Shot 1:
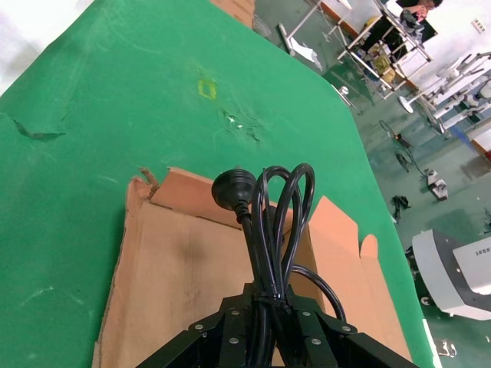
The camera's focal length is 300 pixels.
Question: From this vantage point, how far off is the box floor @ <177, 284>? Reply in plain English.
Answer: The box floor @ <177, 284> appears at a camera distance of 28.0 centimeters.

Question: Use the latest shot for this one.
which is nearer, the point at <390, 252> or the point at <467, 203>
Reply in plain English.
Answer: Of the point at <390, 252> and the point at <467, 203>, the one in front from the camera's view is the point at <390, 252>.

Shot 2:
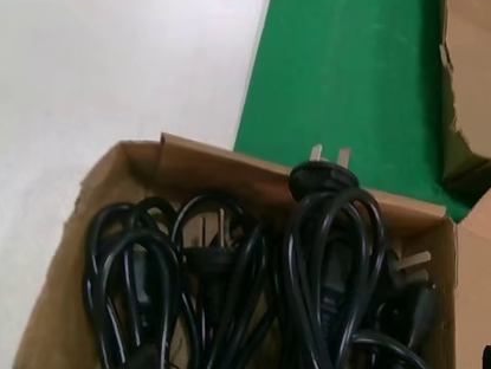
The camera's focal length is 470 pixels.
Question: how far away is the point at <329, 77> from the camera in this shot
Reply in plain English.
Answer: The range from the camera to the point at <329, 77> is 36.1 centimeters.

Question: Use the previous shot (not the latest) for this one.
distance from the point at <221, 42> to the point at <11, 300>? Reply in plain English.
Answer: From the point at <221, 42> to the point at <11, 300> it is 52.7 centimeters.

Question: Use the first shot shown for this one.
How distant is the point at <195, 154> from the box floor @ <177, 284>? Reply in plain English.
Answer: In the real scene, the box floor @ <177, 284> and the point at <195, 154> are separated by 16.9 centimeters, point to point.

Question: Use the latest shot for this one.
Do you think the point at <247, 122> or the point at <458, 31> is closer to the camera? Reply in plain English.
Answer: Of the point at <247, 122> and the point at <458, 31>, nearest the camera position is the point at <247, 122>.

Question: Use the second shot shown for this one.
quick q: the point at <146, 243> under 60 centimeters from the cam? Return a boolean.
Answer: true

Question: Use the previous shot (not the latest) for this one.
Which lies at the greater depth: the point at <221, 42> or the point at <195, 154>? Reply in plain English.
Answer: Comparing how far the point at <221, 42> and the point at <195, 154> are from the camera, the farther is the point at <221, 42>.

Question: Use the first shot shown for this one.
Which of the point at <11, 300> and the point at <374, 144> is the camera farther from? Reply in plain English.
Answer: Looking at the point at <11, 300> and the point at <374, 144>, the one further back is the point at <374, 144>.

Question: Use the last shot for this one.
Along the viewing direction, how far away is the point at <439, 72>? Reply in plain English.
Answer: Relative to the camera, the point at <439, 72> sits at a depth of 39.6 centimeters.

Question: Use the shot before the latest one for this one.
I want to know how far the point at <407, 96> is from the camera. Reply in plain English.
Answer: The distance between the lens and the point at <407, 96> is 511.7 centimeters.

